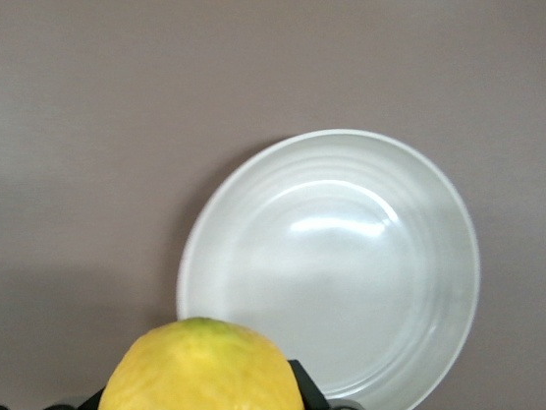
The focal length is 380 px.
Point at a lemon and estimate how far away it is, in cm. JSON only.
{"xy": [201, 395], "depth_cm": 9.9}
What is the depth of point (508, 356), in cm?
29.3
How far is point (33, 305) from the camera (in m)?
0.221
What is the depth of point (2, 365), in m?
0.221
